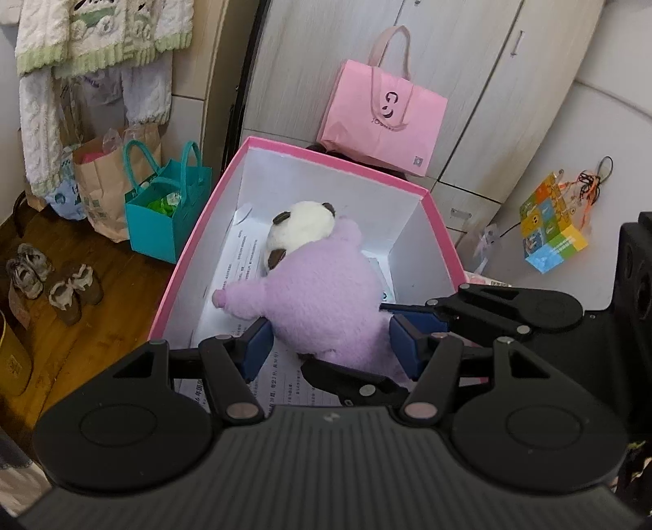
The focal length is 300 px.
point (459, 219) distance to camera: 117 centimeters
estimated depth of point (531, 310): 14 centimeters
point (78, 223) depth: 98 centimeters
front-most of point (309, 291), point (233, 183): point (309, 291)
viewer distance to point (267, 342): 14 centimeters
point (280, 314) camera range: 14 centimeters
